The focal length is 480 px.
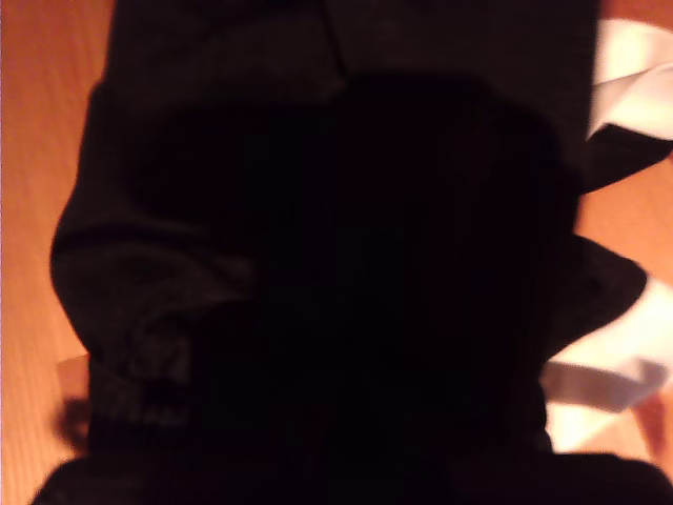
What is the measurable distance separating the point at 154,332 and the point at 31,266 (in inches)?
2.55

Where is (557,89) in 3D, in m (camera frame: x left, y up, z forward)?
(-0.076, 0.058, 0.171)

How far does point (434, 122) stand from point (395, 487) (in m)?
0.123

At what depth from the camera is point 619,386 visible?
0.157 meters

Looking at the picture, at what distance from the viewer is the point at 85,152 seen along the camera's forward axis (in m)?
0.176

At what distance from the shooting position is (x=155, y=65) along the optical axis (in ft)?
0.591

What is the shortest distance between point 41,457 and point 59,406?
0.018 m

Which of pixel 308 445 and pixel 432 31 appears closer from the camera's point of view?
pixel 308 445

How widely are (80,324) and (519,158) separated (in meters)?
0.156

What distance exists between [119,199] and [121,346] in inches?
1.98

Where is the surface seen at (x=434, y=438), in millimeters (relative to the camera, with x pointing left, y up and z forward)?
(-15, -31, 81)

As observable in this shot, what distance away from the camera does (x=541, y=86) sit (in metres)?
0.172

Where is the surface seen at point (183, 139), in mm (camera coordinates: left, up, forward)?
(56, 40, 170)

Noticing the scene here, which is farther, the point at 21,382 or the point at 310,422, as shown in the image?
the point at 21,382

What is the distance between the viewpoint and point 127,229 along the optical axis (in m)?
0.159

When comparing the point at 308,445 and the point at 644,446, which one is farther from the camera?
the point at 644,446

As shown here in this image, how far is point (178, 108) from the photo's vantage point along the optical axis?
0.174 metres

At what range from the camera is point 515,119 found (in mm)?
168

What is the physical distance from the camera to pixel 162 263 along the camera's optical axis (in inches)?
6.06

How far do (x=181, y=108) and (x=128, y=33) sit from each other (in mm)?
41

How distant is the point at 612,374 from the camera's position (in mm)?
157
